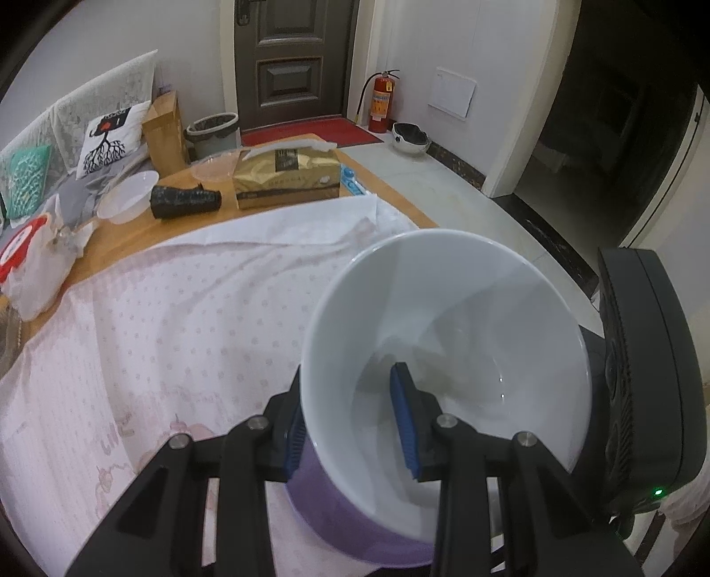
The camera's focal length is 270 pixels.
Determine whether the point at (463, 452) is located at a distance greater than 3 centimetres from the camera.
Yes.
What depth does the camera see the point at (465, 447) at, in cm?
It's roughly 6.5 centimetres from the lens.
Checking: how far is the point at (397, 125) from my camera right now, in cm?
It's 147.0 centimetres away.
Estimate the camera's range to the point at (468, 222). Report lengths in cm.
The camera is 119.1 centimetres from the point at (468, 222).
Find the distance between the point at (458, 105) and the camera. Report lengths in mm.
About 1198 millimetres from the camera.
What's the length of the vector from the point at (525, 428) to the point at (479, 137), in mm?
Around 1608 millimetres, point to point.
